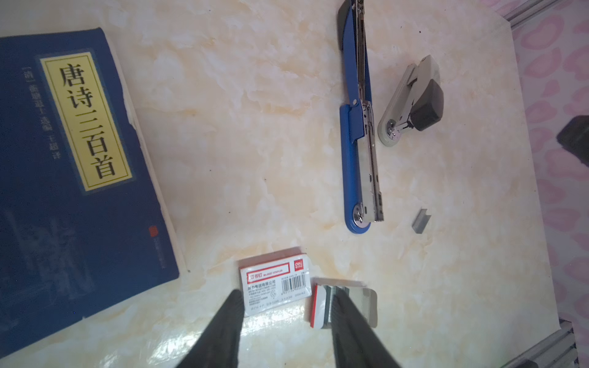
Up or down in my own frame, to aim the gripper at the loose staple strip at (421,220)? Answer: Down
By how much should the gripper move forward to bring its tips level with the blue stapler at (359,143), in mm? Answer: Around 180 millimetres
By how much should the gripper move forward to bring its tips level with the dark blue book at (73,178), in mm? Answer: Around 70 millimetres
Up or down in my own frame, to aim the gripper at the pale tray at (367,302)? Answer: Down
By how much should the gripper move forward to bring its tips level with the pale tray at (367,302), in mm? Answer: Around 96 millimetres
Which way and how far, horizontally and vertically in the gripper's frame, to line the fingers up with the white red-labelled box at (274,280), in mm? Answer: Left 10 millimetres and down 77 millimetres
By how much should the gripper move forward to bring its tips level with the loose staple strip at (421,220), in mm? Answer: Around 187 millimetres
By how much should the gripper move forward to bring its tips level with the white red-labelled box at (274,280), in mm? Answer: Around 76 millimetres
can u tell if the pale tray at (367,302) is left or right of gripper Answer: Right
